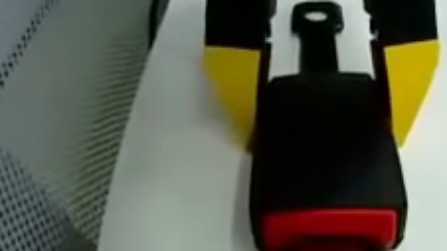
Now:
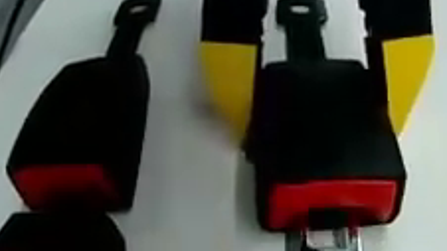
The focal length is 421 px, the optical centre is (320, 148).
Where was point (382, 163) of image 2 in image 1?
moved
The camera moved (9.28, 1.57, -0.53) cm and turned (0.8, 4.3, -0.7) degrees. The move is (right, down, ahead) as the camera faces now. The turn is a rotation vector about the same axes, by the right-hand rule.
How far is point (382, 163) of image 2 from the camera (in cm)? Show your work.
Same point in image 1: it moved, so can't triangulate
Depth ~ 14.6 cm
